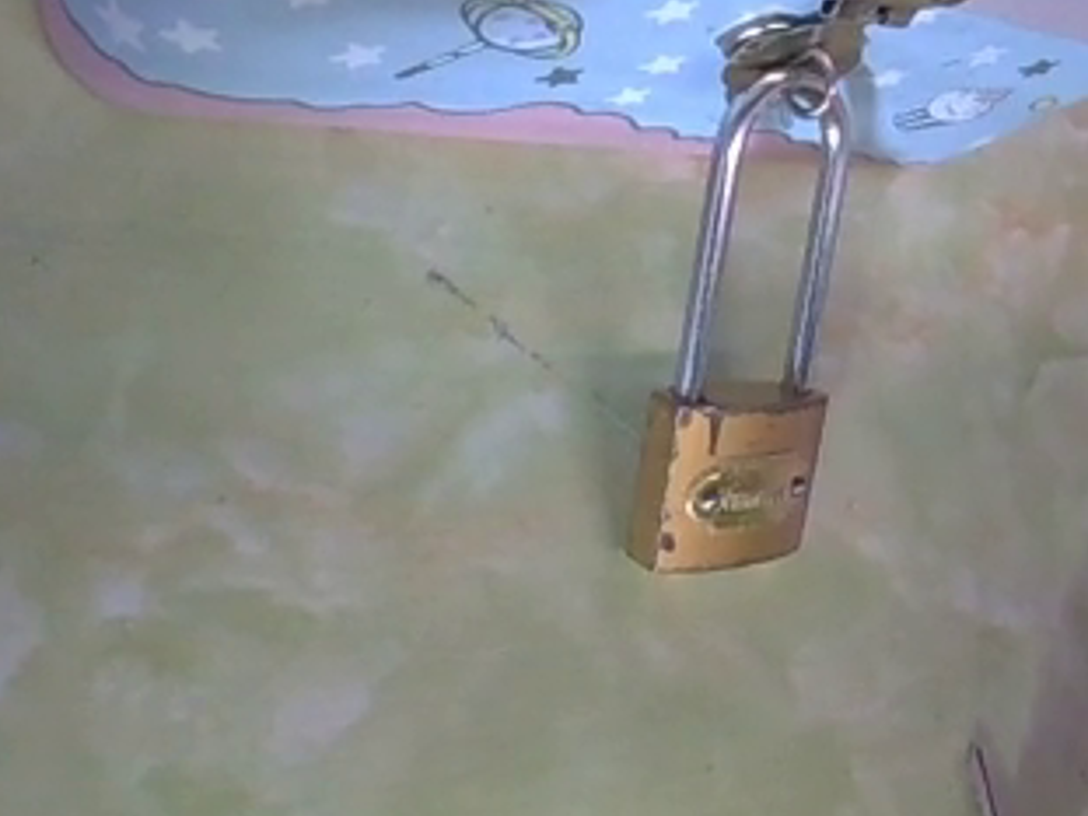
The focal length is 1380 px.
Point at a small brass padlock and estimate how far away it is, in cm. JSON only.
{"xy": [725, 471], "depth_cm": 20.0}
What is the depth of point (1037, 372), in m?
0.283
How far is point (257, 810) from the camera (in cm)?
16.6
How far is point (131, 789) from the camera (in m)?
0.157
